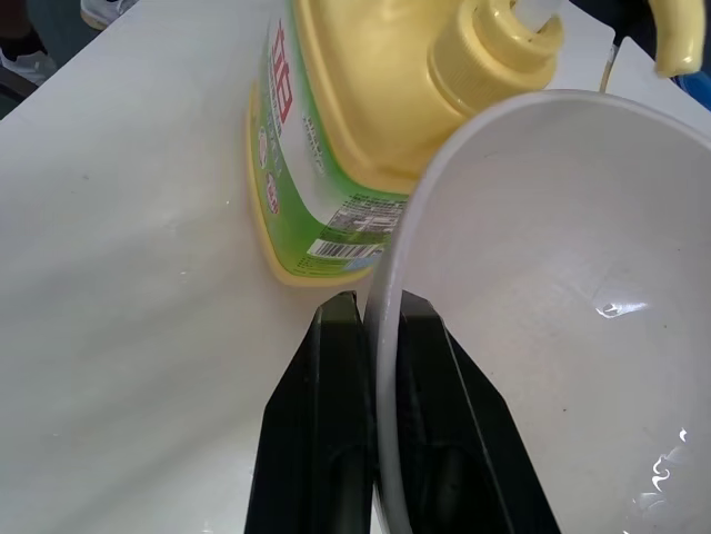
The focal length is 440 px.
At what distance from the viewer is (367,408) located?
61 millimetres

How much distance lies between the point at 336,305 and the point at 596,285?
10.0 centimetres

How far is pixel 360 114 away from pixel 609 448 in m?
0.131

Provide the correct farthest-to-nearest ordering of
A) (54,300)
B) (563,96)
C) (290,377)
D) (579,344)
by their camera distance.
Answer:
(54,300) > (579,344) > (563,96) > (290,377)

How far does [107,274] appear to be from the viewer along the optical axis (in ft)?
0.753

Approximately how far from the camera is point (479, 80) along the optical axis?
0.393 ft

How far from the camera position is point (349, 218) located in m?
0.173

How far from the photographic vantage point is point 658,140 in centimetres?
11.3

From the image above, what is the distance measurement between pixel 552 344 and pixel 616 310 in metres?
0.025

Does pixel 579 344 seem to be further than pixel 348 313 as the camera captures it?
Yes

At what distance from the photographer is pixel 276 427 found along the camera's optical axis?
61mm

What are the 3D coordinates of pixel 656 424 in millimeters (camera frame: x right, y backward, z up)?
(97, -138, -50)

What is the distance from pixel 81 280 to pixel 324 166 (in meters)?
0.150

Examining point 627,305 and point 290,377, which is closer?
point 290,377

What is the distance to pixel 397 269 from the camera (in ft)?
0.252

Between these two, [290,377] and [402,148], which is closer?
[290,377]

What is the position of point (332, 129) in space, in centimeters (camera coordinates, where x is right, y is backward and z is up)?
(-0.6, -14.9, 4.6)

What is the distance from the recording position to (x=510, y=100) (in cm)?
9.5

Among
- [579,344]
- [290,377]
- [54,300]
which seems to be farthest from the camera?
[54,300]

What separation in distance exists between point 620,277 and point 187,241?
21.1 centimetres

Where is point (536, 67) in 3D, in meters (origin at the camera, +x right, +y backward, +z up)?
(0.053, -0.124, 0.057)

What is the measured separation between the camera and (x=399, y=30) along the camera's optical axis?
13.5 centimetres
